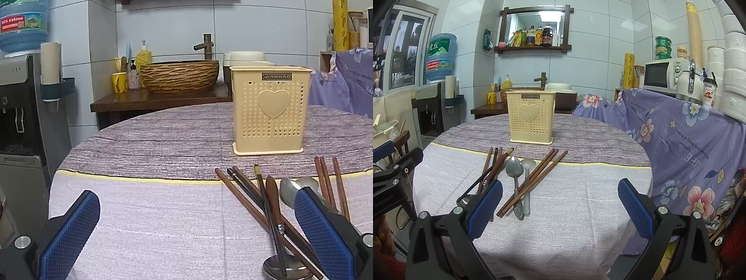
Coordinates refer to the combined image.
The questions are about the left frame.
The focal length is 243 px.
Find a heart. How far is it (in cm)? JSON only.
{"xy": [269, 111], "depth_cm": 40.2}
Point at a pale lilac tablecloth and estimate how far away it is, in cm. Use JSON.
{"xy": [157, 252], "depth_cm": 21.4}
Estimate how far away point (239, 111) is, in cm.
40.8
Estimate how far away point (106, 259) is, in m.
0.201
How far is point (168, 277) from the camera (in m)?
0.183
